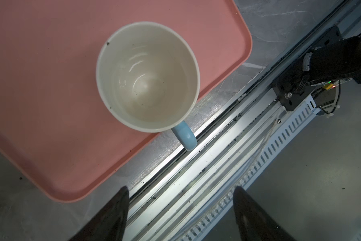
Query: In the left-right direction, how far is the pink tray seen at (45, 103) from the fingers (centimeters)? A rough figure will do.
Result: left by 18 centimeters
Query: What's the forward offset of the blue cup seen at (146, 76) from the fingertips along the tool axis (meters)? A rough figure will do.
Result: ~0.14 meters
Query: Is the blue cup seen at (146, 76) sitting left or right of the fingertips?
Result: left
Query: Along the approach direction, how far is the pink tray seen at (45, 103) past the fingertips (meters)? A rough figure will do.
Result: ~0.11 meters
